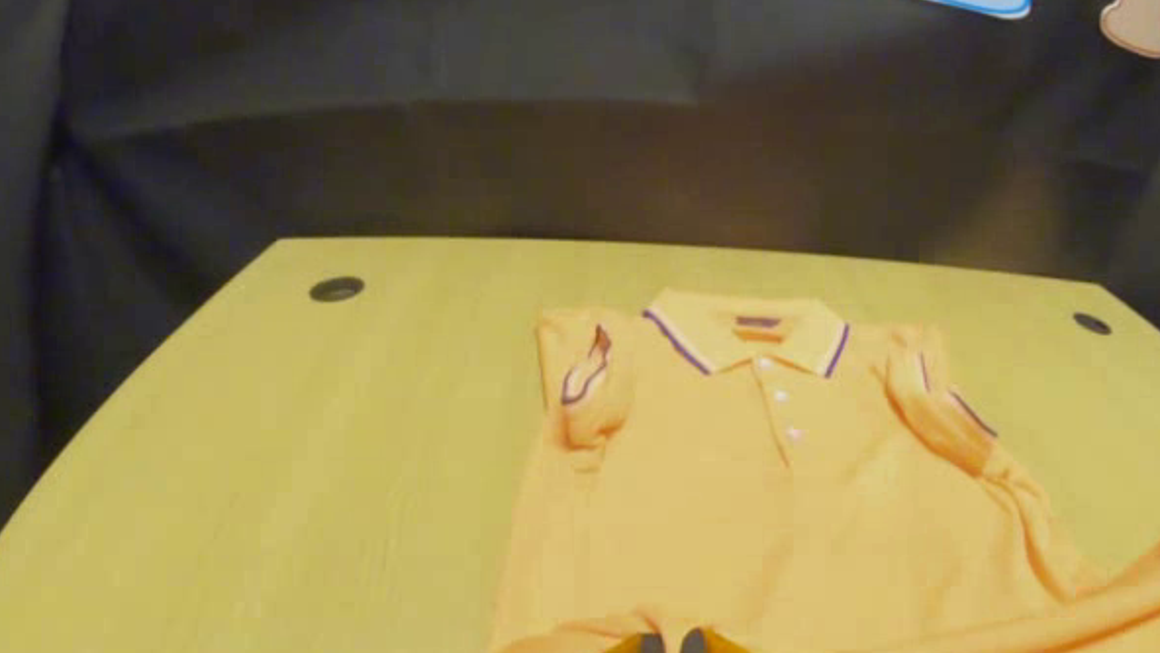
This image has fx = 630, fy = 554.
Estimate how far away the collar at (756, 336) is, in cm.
56.2
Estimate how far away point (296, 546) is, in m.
0.298
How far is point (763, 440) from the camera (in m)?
0.424
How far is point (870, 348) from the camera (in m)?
0.540
